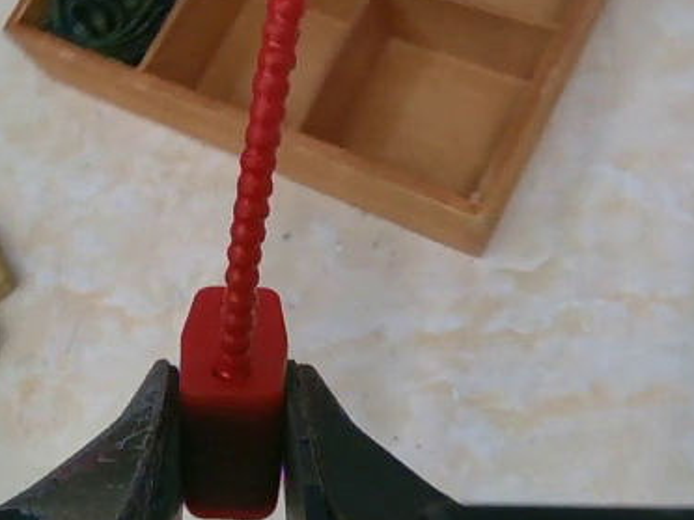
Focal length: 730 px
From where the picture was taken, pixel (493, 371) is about 31.7 centimetres away.
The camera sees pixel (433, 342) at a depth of 32.4 centimetres.
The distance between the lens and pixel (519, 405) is 31.1 centimetres.
